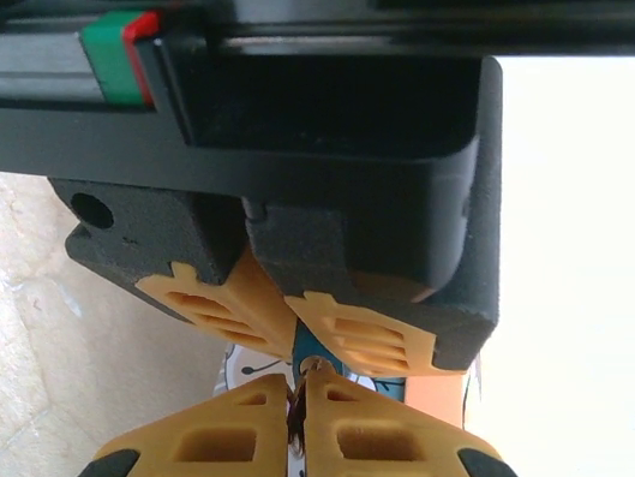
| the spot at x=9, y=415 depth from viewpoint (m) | 0.153 |
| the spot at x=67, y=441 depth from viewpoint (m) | 0.162 |
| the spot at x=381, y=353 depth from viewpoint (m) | 0.079 |
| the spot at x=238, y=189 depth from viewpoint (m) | 0.042 |
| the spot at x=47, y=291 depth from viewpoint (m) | 0.174 |
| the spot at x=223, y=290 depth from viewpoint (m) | 0.064 |
